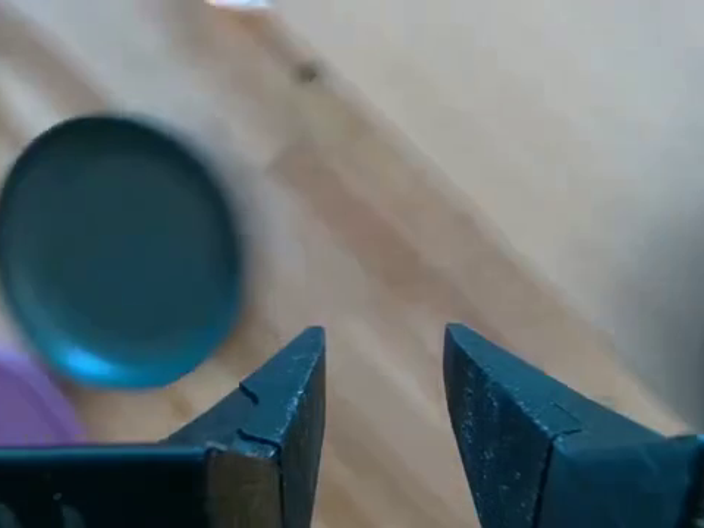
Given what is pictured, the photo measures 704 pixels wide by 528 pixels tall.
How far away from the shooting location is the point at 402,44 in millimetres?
316

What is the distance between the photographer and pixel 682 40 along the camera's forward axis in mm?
295

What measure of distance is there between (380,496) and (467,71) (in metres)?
0.308

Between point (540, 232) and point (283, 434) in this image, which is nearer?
point (283, 434)

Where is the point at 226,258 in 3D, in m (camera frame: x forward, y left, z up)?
(0.344, 0.091, 0.004)

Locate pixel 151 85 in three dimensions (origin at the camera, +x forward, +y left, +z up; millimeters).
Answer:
(341, 146, 130)

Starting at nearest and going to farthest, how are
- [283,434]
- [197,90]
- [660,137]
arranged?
[283,434] → [660,137] → [197,90]

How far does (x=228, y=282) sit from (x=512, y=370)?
0.945 feet

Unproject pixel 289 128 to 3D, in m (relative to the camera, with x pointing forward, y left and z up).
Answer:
(0.332, 0.044, 0.095)

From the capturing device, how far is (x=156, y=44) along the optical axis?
0.337 m

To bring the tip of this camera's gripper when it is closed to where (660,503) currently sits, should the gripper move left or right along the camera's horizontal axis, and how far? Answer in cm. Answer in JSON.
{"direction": "right", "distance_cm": 2.1}

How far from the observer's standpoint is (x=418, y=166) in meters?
0.323

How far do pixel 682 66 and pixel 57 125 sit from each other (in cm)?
41.1

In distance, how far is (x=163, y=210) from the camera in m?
0.346

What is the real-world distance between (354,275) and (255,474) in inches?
11.49

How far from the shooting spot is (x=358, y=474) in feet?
1.161

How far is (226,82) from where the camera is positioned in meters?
0.334

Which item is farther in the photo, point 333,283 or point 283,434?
point 333,283

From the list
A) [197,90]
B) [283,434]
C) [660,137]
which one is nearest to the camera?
[283,434]

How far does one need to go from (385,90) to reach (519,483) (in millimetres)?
292

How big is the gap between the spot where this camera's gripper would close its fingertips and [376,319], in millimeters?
231

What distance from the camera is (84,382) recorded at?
350 millimetres

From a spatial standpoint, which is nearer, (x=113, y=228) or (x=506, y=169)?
(x=506, y=169)

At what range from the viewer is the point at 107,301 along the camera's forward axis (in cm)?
35.9

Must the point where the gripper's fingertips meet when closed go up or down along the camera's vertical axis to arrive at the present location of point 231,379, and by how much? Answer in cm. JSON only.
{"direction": "down", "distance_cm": 6.9}

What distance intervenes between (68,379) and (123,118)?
0.214 meters

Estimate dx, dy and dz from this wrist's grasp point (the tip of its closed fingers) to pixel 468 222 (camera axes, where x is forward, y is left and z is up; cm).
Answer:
(21.4, -7.1, 4.7)
